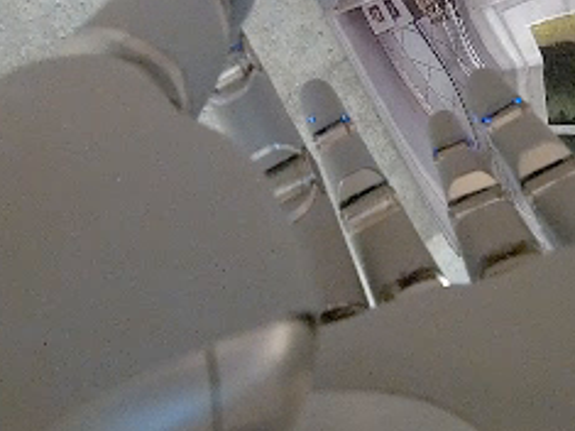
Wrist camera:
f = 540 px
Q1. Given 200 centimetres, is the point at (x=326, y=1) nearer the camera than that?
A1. yes

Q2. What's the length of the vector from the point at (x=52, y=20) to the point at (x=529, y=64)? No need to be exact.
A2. 66 centimetres

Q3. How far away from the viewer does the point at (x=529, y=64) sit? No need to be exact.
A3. 67 centimetres

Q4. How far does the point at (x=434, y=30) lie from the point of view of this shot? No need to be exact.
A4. 78 centimetres

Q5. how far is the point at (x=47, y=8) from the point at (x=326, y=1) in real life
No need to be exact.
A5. 43 centimetres

